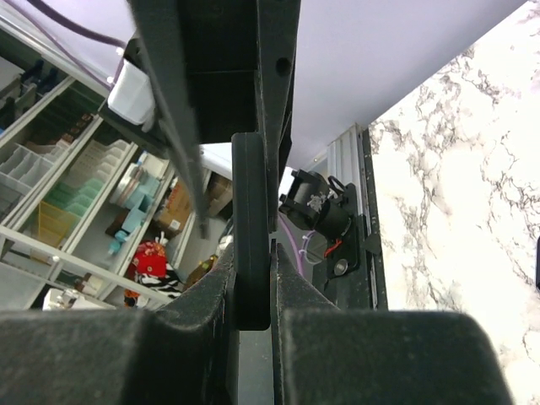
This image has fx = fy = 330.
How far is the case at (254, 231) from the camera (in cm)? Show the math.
True span ≈ 1.1 cm
Endpoints: (233, 231), (267, 231)
Apparent span = 267 - 233 = 34 px
Depth = focal length × true span / apparent span = 330 × 1.1 / 34 = 10.7 cm
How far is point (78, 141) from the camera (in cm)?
228.1
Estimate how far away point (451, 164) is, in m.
0.492
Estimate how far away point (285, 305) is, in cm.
7.7
